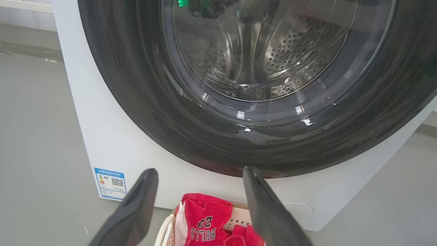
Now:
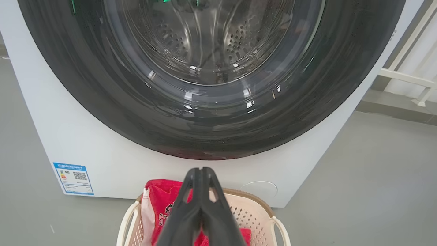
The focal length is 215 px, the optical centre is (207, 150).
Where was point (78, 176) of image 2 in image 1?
[116, 183]
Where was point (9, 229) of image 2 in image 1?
[47, 229]
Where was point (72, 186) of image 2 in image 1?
[109, 191]
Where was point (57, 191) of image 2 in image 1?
[94, 195]
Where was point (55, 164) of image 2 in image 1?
[95, 169]
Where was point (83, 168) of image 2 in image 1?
[121, 175]
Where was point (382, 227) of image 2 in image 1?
out of view
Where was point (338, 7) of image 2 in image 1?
[405, 28]
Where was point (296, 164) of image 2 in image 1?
[339, 188]
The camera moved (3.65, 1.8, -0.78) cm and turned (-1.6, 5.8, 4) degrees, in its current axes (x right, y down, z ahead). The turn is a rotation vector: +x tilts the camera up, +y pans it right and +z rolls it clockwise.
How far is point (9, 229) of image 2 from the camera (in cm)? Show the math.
Same point in image 1: (47, 229)
Lens distortion: too large to triangulate
Depth by eye ~ 42.8 cm
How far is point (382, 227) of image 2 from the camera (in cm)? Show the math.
Same point in image 1: out of view, so can't triangulate
Depth by eye ~ 70.9 cm
